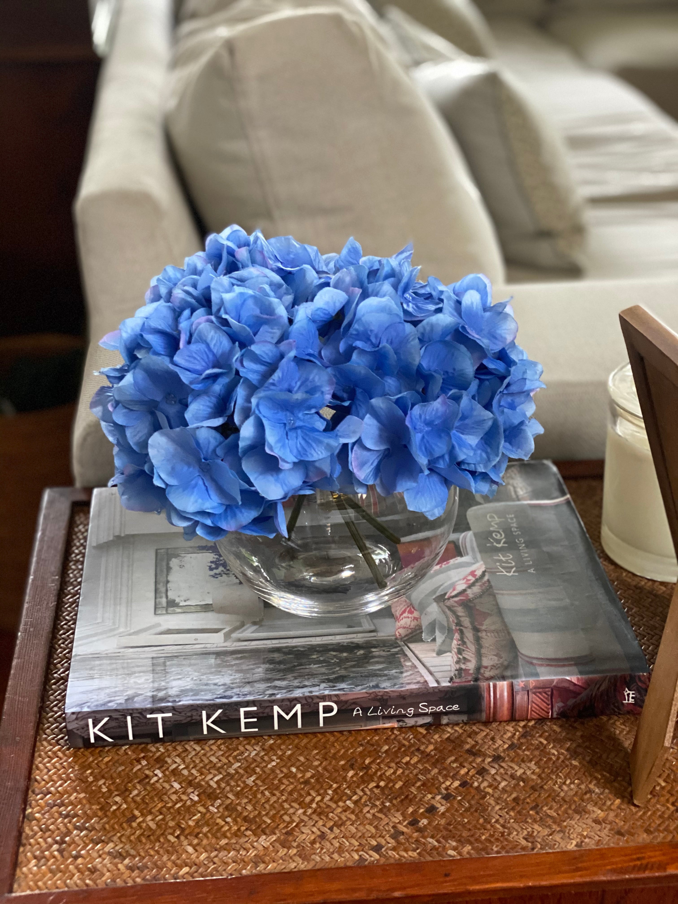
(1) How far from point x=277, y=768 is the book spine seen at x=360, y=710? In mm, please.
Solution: 53 mm
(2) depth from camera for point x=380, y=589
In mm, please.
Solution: 741 mm
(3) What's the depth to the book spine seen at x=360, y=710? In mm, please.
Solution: 725 mm
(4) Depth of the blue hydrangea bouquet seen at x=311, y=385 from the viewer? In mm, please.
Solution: 641 mm
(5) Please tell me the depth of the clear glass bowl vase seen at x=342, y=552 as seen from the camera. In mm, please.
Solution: 716 mm
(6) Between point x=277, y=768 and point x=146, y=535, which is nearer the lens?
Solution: point x=277, y=768
